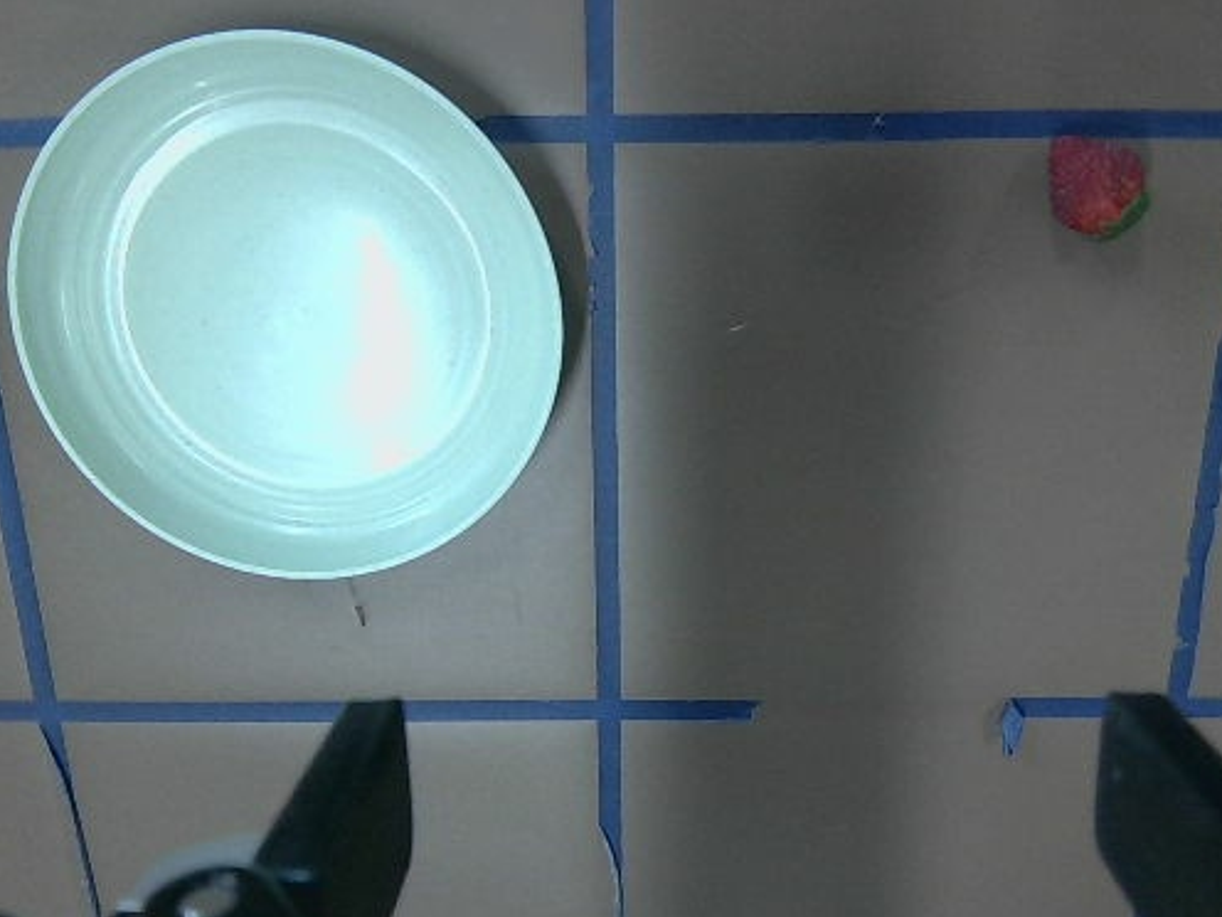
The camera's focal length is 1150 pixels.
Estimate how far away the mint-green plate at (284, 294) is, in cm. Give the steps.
Physical size: about 19.4 cm
Edge pixels: (11, 303), (558, 303)
Apparent size = 558 - 11 = 547 px
Depth = focal length * physical size / apparent size = 1150 * 19.4 / 547 = 40.8 cm
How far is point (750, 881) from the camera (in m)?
0.51
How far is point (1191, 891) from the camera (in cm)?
11.9
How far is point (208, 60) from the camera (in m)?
0.39
